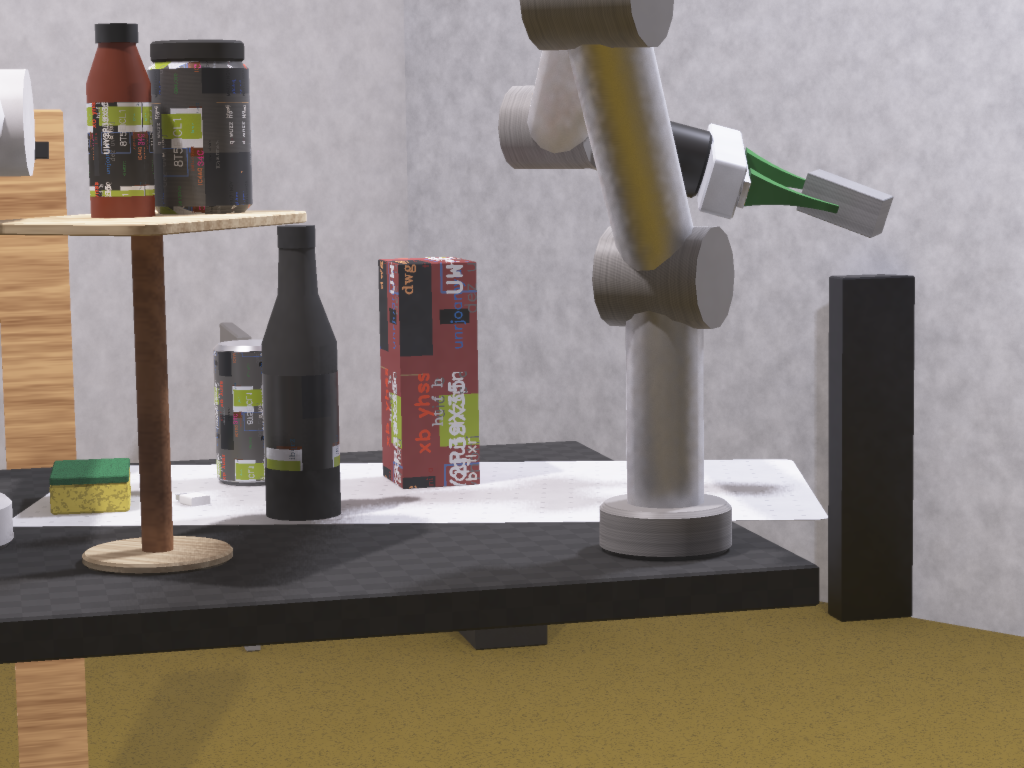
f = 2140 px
Which has the larger depth value, point column 350, row 425 or the sponge seen at column 90, row 486?
Options: point column 350, row 425 | the sponge seen at column 90, row 486
Answer:
point column 350, row 425
How far from point column 789, row 698 is the box seen at column 429, row 371?
Options: 2.74 m | 5.92 m
Answer:
2.74 m
Please report the distance between the lens and the block seen at column 851, row 202.
Options: 1.84 m | 3.60 m
Answer:
1.84 m
The block seen at column 851, row 202 to the sponge seen at column 90, row 486, how far?
Options: 0.32 m | 0.68 m
Answer:
0.68 m
